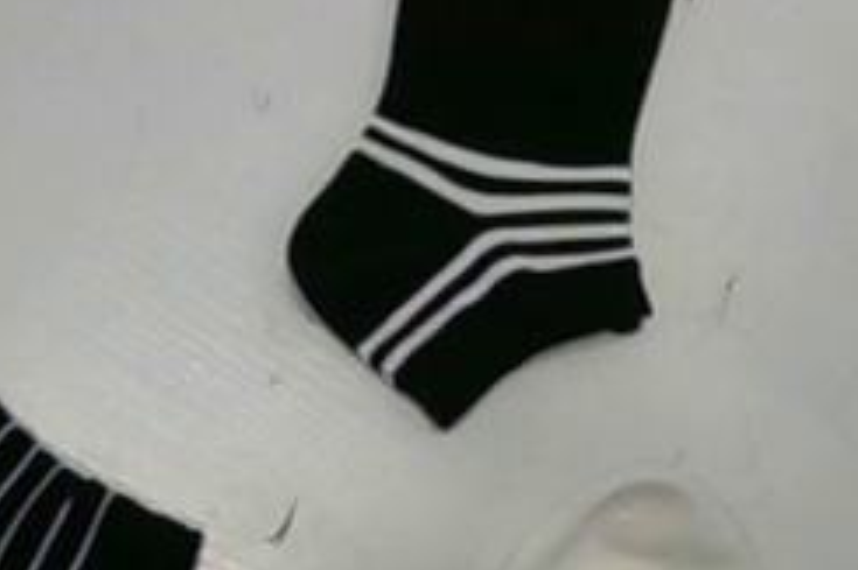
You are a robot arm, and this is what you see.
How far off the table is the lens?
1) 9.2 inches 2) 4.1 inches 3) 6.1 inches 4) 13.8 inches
4
